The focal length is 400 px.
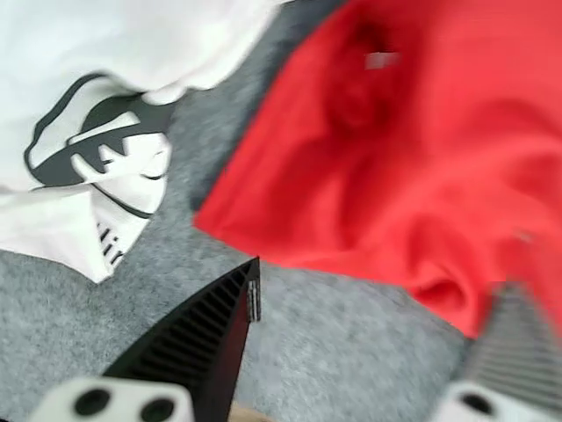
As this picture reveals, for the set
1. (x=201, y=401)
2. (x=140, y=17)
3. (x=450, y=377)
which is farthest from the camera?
(x=450, y=377)

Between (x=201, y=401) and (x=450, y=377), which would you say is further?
(x=450, y=377)

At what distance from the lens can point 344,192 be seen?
194mm

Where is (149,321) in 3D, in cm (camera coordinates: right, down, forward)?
(-7.0, 6.4, 22.4)

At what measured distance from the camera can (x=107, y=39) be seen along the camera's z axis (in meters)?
0.16

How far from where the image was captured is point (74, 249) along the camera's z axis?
0.18 m

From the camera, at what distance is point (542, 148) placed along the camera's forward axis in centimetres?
18.8

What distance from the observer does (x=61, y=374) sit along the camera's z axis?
0.23 m

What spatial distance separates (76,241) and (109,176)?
3.5 centimetres

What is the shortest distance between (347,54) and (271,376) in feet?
0.62

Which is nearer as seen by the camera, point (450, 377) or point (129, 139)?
point (129, 139)

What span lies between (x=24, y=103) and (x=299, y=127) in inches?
4.73

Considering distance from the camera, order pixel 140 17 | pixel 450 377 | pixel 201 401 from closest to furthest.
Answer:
pixel 201 401
pixel 140 17
pixel 450 377

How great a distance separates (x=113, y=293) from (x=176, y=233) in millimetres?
51

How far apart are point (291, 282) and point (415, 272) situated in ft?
0.22

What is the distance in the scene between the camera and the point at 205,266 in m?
0.21

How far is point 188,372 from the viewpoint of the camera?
85mm

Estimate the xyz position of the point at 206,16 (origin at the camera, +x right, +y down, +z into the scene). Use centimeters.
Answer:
(-2.6, -7.3, 15.3)

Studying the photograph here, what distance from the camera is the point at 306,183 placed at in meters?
0.20

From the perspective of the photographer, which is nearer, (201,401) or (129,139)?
(201,401)

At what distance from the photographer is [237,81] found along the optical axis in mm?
181

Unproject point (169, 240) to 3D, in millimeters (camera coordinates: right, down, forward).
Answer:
(-55, 17, 209)

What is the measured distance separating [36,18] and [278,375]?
0.22 m
